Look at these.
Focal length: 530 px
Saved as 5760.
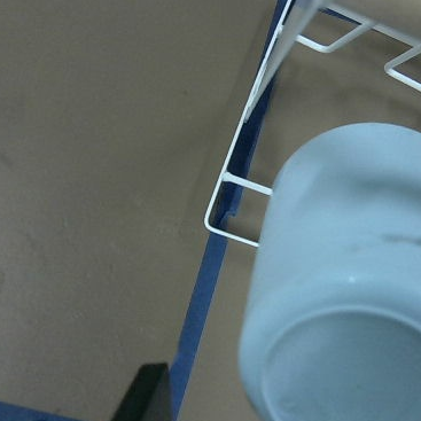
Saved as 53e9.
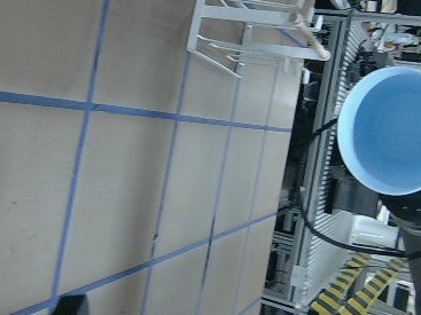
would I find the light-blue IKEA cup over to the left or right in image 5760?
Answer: right
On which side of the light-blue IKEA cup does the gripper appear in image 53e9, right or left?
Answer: left
